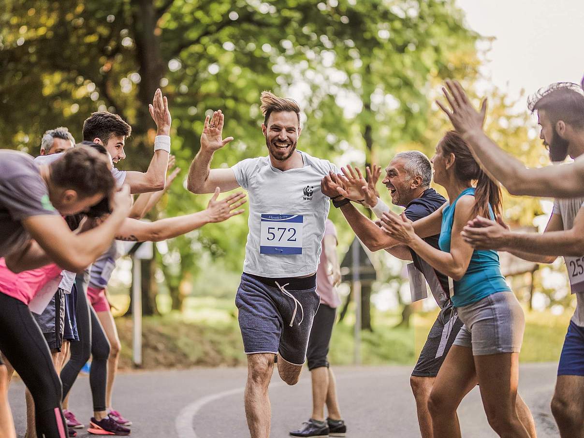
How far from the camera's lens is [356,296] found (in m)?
18.3

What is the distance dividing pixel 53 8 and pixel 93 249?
16.3 metres

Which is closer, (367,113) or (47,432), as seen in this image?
(47,432)

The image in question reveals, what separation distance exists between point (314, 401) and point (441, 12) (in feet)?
45.2

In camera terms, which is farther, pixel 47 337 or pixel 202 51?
pixel 202 51

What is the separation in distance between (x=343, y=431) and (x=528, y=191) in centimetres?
481

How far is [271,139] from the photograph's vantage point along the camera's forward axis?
5664 millimetres

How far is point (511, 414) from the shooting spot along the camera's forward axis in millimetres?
4031

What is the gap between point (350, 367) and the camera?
687 inches

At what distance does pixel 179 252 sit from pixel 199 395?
12.8 m

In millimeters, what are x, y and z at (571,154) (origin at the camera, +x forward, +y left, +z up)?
(3854, -1387, 318)

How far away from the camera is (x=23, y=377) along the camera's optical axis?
13.0 ft

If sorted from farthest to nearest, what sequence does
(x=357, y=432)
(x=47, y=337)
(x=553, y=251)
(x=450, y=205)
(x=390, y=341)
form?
(x=390, y=341) → (x=357, y=432) → (x=47, y=337) → (x=450, y=205) → (x=553, y=251)

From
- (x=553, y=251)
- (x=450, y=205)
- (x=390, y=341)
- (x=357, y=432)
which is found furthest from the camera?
(x=390, y=341)

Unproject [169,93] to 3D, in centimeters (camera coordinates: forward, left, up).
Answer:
(1836, 290, 297)

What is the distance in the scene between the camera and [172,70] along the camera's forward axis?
750 inches

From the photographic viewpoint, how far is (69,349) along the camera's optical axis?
712cm

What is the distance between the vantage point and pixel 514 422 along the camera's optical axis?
4027mm

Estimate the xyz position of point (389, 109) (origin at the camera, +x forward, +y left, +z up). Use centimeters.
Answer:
(2152, -270, 305)

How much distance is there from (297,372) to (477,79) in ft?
64.4

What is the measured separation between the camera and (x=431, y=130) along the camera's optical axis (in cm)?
2458

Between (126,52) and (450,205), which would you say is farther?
(126,52)

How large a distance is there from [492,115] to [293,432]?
1707 centimetres
